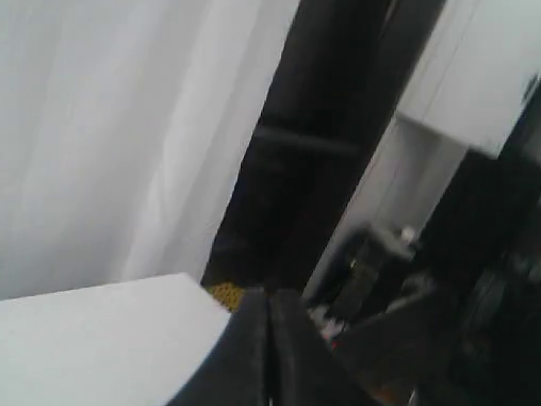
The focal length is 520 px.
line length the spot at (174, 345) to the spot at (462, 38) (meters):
1.604
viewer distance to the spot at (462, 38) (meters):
1.900
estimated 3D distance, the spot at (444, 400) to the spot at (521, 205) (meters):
1.033
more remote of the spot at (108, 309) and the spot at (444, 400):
spot at (444, 400)
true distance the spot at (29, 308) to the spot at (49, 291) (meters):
0.078
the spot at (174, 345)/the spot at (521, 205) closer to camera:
spot at (174, 345)
